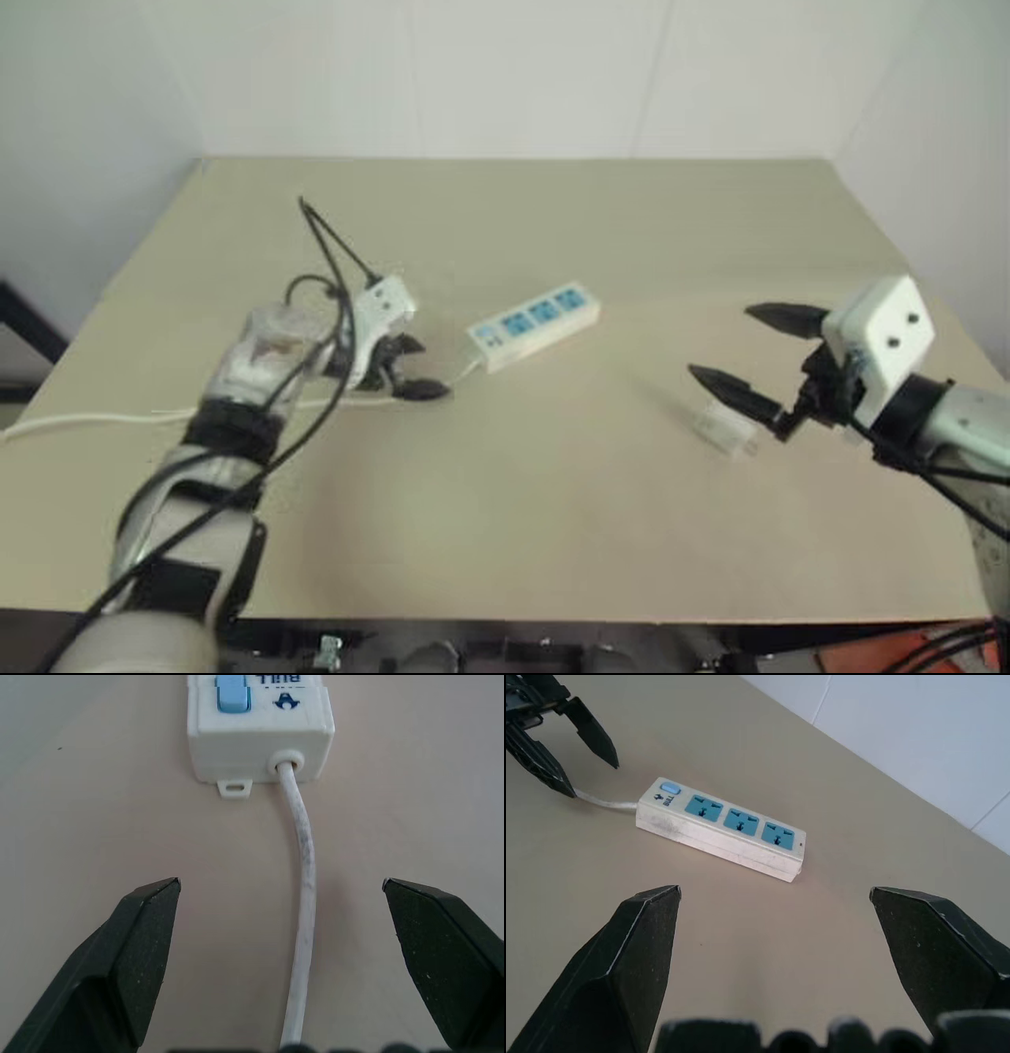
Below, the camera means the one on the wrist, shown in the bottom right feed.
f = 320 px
Q: Depth reading at point column 831, row 905? [centimeters] A rough figure will do.
A: 35 centimetres
Q: is the power strip at column 721, row 829 more distant from the lens than point column 740, row 769
Yes or no?
A: no
Q: Would you say point column 922, row 940 lies more than 4 centimetres from where the camera is? Yes or no?
A: yes
Q: I need to know which of point column 639, row 815 and point column 809, row 814 is farther from the camera.
A: point column 809, row 814
